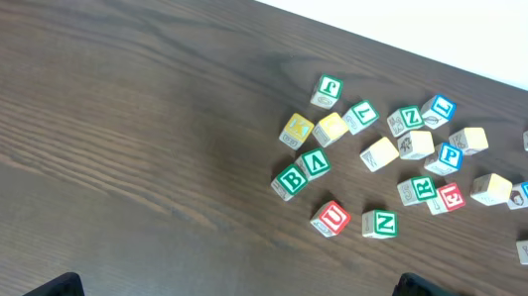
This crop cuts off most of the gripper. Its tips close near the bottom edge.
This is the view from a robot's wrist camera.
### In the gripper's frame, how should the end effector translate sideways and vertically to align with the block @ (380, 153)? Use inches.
7 in right; 3 in down.

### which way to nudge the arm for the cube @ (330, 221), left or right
Right.

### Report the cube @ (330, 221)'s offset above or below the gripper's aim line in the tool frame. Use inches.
5 in down.

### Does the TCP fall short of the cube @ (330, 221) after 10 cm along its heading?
Yes.

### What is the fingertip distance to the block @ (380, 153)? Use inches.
15 in.

